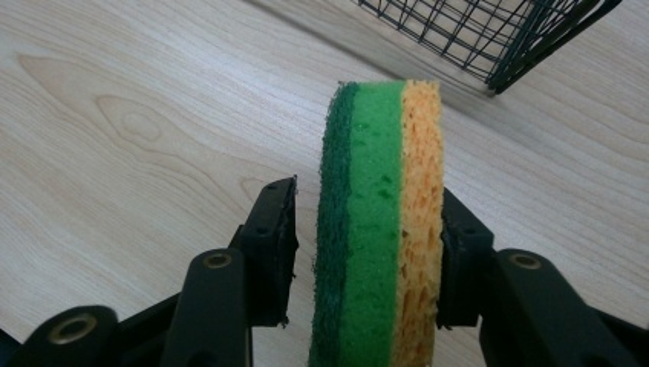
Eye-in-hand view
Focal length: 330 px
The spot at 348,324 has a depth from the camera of 0.067 meters.
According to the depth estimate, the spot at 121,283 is 0.176 meters from the camera.
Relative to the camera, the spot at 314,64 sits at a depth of 0.180 meters.
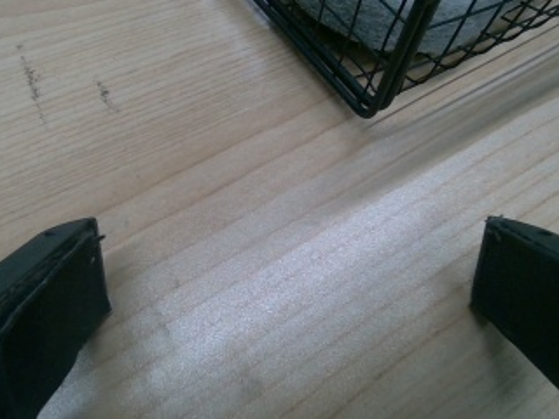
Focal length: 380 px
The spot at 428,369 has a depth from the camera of 0.095 meters.
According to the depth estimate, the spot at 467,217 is 0.114 meters from the camera.
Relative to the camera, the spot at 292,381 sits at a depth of 0.091 meters.
